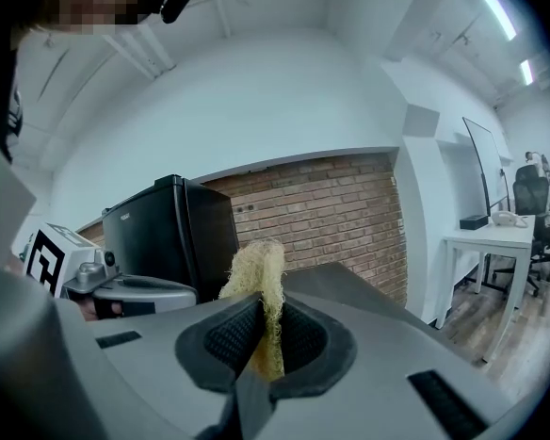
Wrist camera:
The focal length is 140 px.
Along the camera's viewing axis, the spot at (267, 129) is 75.1 centimeters out.
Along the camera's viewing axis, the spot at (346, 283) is 56.1 centimeters out.
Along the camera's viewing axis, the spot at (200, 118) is 75.5 centimeters out.
